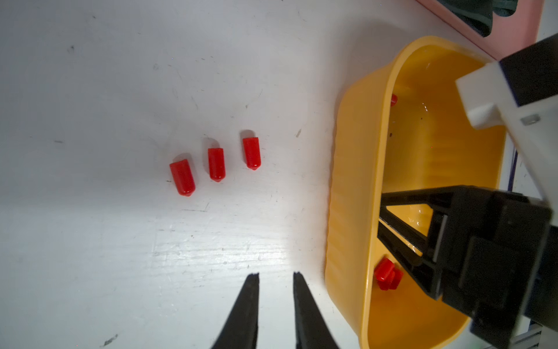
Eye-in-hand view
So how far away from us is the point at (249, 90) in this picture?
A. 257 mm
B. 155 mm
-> B.
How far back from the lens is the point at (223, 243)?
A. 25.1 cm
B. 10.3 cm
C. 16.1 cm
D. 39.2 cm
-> C.
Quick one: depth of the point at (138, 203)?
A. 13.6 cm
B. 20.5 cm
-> A.
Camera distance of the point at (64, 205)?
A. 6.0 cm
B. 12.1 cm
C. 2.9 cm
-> B.
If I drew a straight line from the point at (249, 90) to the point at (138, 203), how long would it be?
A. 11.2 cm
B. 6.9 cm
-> A.
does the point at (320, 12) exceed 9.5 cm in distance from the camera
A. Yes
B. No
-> A.
